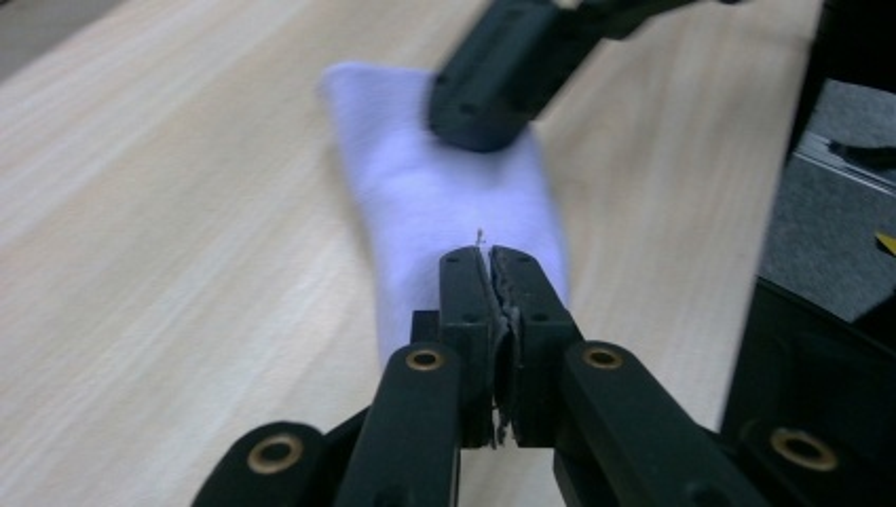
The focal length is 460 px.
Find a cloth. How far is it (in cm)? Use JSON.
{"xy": [446, 197], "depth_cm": 11.5}
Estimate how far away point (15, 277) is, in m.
0.120
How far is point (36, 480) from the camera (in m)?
0.100
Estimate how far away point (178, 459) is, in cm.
10.5
